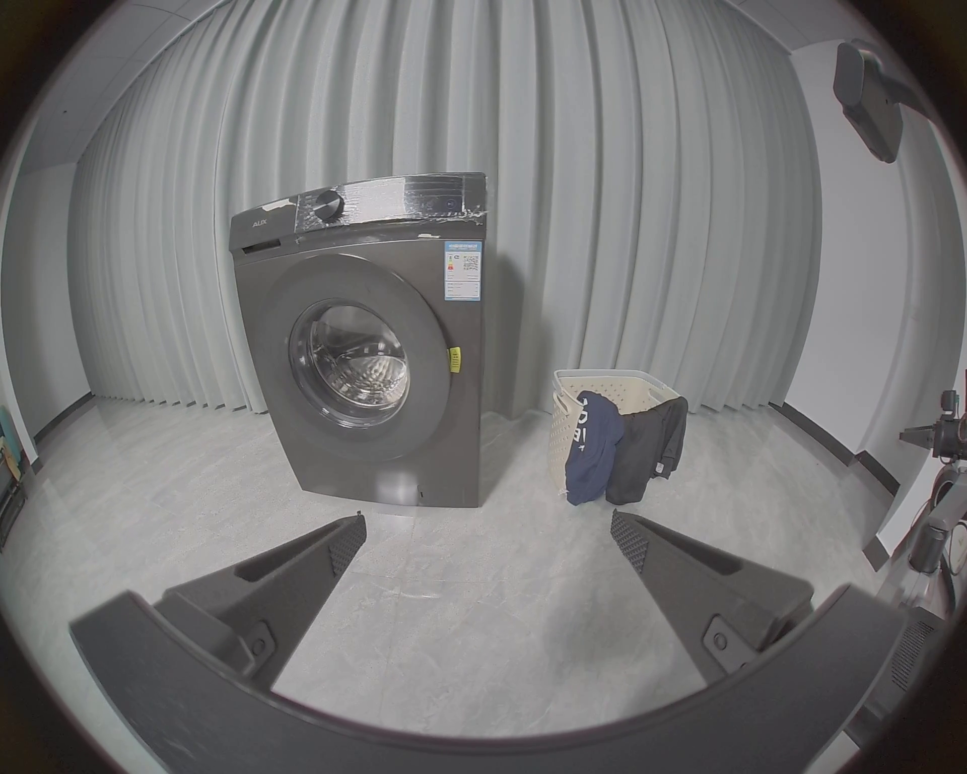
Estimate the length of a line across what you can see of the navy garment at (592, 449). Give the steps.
Real size ~ 11.0 cm
Endpoints: (571, 445), (614, 453)
Size in the image = sqrt((614 - 571)**2 + (453 - 445)**2) = 44 px
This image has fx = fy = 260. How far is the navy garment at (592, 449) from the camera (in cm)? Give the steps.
Distance = focal length * real size / size in the image = 260 * 11.0 / 44 = 65.0 cm
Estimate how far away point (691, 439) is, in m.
1.06
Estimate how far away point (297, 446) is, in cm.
65.1
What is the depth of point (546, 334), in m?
1.12
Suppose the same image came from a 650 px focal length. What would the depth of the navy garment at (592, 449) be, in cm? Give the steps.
Distance = focal length * real size / size in the image = 650 * 11.0 / 44 = 162.5 cm
